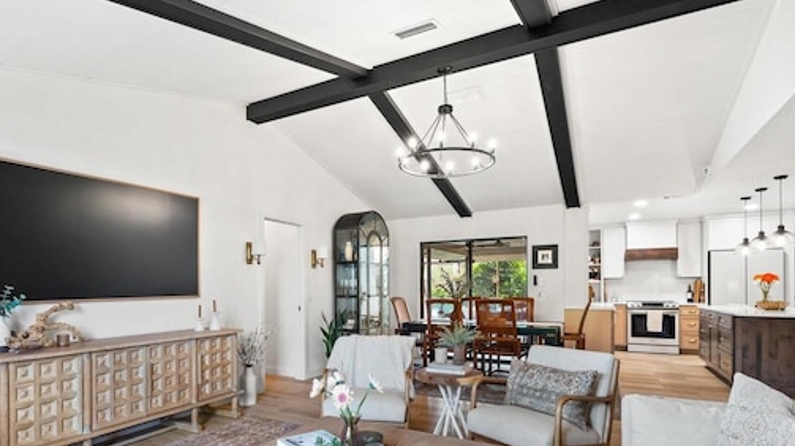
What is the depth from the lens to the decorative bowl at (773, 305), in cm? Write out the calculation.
Edges: (755, 304), (786, 306)
True size across the view ≈ 37.1 cm
Size in the image = √((786 - 755)² + (306 - 304)²) = 31 px
Focal length ≈ 440 px
Depth = focal length · true size / size in the image = 440 · 37.1 / 31 = 526.6 cm
